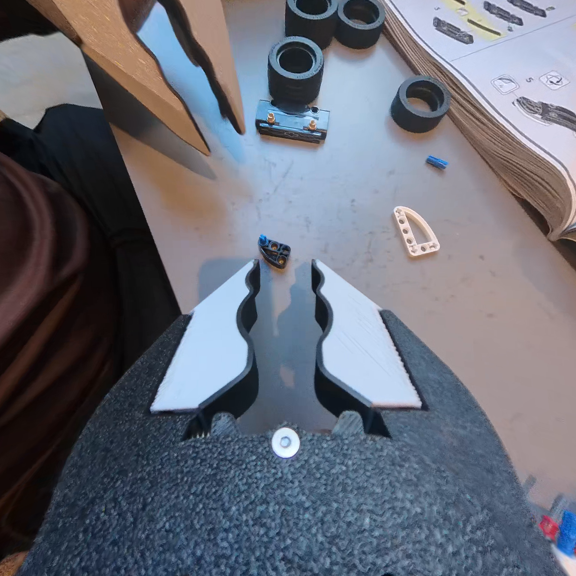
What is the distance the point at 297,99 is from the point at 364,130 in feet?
0.196

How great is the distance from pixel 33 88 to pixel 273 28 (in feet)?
4.736

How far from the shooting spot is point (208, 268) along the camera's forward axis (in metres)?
0.168

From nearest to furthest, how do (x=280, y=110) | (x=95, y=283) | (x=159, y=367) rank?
1. (x=159, y=367)
2. (x=280, y=110)
3. (x=95, y=283)

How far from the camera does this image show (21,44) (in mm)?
1060

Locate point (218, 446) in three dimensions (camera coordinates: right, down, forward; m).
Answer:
(-0.015, 0.033, 0.051)

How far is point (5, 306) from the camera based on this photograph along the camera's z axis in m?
0.150

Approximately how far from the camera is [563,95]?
0.179 m

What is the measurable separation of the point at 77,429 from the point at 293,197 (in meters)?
0.266

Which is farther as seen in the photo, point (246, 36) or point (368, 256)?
point (246, 36)

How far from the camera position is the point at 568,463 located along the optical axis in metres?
0.150

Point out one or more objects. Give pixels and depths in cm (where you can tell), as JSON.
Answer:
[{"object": "loose blue pin", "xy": [437, 162], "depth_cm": 18.9}, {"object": "grey table", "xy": [311, 193], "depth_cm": 18.4}, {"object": "tyre", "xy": [294, 70]}]

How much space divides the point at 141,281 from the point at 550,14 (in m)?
0.459

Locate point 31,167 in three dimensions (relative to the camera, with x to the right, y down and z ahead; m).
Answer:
(-0.289, -0.136, 0.272)

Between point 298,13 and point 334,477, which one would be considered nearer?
point 334,477

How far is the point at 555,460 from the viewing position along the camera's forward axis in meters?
0.150

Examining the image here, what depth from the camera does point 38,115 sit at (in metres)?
0.977

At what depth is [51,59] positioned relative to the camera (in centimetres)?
104.7
